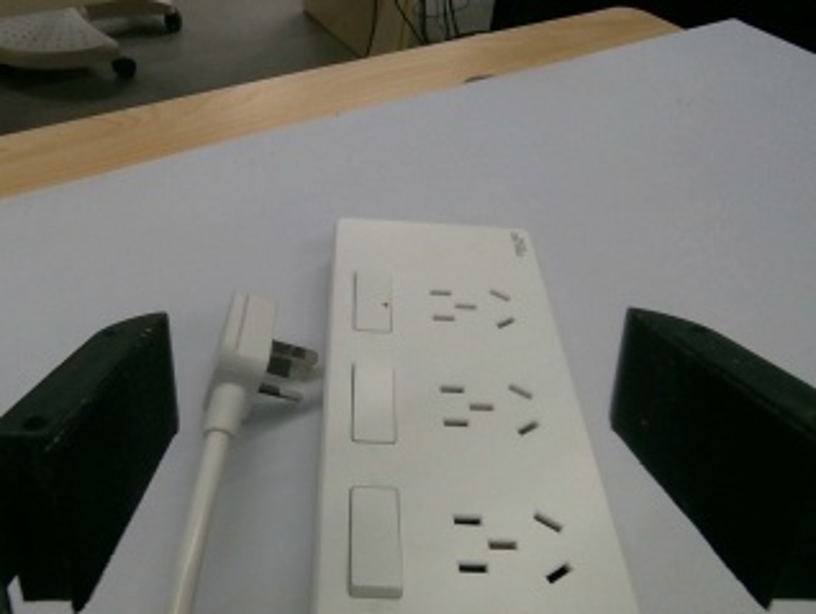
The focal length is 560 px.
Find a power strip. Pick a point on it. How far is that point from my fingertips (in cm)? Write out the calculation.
Where the fingertips would meet: pixel (381, 345), depth: about 11.4 cm
Power strip: pixel (468, 525), depth: about 15.6 cm
Forward = object depth - fingertip depth = 15.6 - 11.4 = 4.2 cm
Right of the fingertips: about 2.8 cm
Down from the fingertips: about 5.3 cm
Total distance = sqrt(forward^2 + right^2 + down^2) = sqrt(4.2^2 + 2.8^2 + 5.3^2) = 7.3 cm
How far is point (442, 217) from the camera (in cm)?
28.4
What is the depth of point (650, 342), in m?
0.092
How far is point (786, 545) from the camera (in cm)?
6.8
